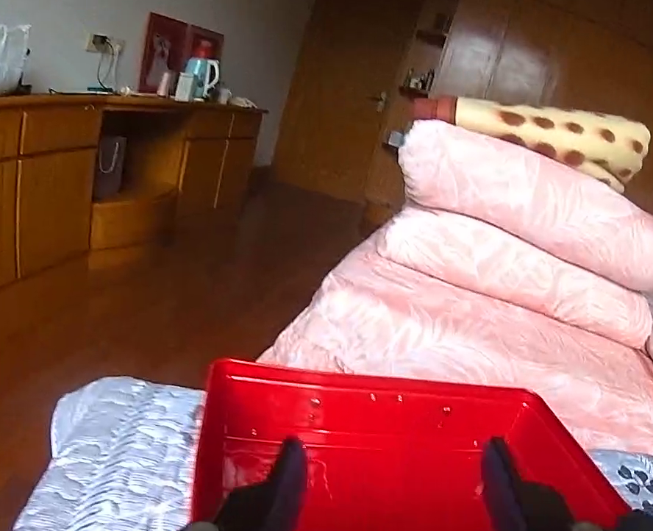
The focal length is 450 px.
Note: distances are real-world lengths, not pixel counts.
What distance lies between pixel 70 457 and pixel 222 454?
0.354ft

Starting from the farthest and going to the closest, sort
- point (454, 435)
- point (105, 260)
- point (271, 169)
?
point (271, 169)
point (105, 260)
point (454, 435)

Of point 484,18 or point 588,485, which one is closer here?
point 588,485

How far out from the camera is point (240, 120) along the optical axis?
2530 millimetres

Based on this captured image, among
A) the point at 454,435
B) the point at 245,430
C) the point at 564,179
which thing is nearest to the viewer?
the point at 245,430

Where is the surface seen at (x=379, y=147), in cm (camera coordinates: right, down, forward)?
(41.8, -100.6, 373.6)

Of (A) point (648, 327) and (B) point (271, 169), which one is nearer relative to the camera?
(A) point (648, 327)

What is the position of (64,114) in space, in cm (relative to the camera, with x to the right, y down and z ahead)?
(-90.5, -54.5, 130.5)

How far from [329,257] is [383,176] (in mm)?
1492

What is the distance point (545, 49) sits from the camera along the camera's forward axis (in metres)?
2.810

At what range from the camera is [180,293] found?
1675 millimetres

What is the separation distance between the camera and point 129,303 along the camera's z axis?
1.512m

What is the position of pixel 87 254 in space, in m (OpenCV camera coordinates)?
(-0.960, -0.080, 1.635)

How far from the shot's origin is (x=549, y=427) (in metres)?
0.292

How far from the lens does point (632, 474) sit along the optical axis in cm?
33.2

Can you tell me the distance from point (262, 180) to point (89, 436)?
3824 mm

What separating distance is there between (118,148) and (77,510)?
1769 millimetres

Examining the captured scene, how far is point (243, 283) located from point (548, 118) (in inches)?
54.04

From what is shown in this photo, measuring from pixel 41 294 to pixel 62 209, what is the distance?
305 mm

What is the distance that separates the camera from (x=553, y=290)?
0.837 meters

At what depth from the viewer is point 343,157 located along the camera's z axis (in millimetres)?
3898

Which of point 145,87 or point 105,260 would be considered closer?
point 105,260

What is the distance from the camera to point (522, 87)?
9.639 feet
